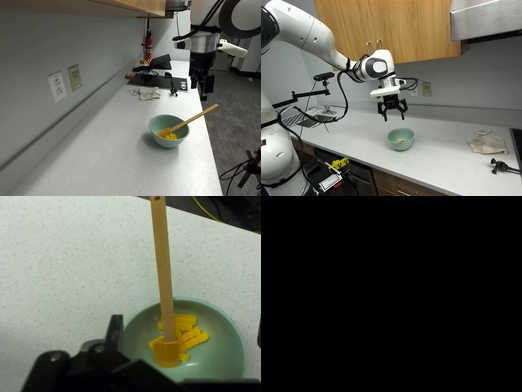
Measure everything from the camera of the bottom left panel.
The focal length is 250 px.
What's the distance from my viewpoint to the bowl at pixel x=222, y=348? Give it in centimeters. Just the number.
34
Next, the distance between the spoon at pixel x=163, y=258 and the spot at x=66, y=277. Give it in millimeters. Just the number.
205
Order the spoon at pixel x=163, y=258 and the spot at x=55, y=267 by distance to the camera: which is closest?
spoon at pixel x=163, y=258
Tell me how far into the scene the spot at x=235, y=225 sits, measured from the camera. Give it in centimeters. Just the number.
112
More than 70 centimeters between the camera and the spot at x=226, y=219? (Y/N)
Y
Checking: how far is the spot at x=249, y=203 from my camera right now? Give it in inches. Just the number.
42
